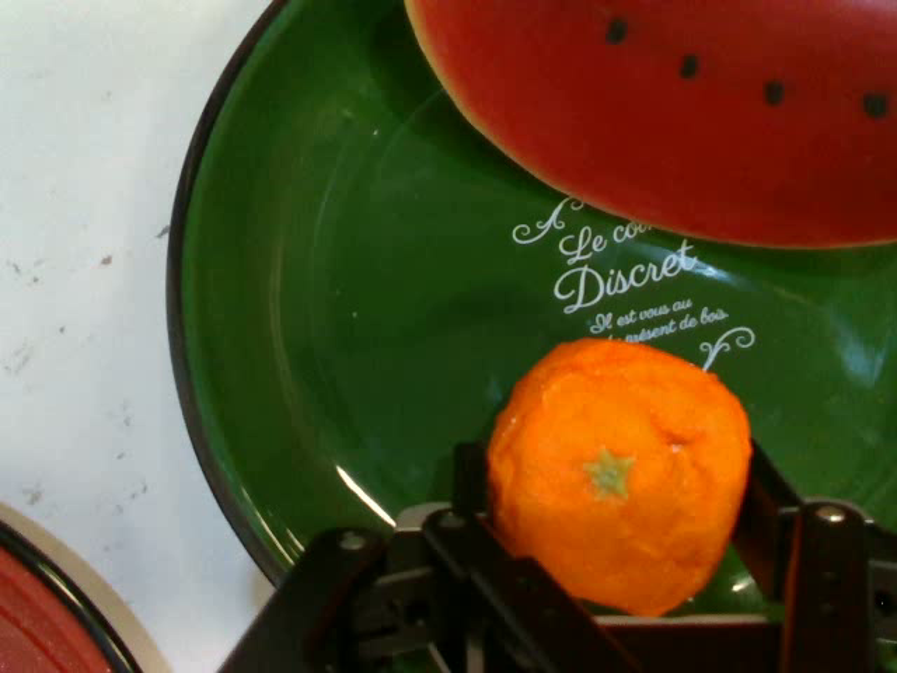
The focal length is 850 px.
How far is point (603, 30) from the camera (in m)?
0.178
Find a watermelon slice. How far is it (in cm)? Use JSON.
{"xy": [718, 119], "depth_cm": 18.7}
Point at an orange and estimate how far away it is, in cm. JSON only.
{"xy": [621, 442], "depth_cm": 15.7}
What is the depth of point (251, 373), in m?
0.213
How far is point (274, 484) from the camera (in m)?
0.203
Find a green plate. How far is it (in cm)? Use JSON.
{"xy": [372, 274], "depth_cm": 23.0}
